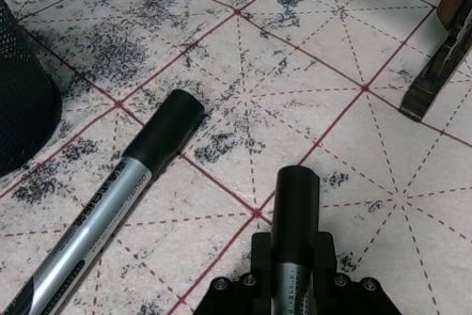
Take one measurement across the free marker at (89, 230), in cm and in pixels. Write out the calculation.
Actual span ≈ 1.7 cm
Endpoints: (75, 219), (106, 243)
Span in pixels = √((106 − 75)² + (243 − 219)²) = 39 px
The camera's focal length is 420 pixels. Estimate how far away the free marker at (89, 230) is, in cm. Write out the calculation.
Distance from the camera = focal length × actual span ÷ span in pixels = 420 × 1.7 ÷ 39 = 18.3 cm
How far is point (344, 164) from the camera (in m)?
0.216
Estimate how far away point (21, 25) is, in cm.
26.9
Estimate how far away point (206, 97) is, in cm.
23.9
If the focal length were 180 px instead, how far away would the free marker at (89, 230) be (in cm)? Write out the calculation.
Distance from the camera = focal length × actual span ÷ span in pixels = 180 × 1.7 ÷ 39 = 7.8 cm
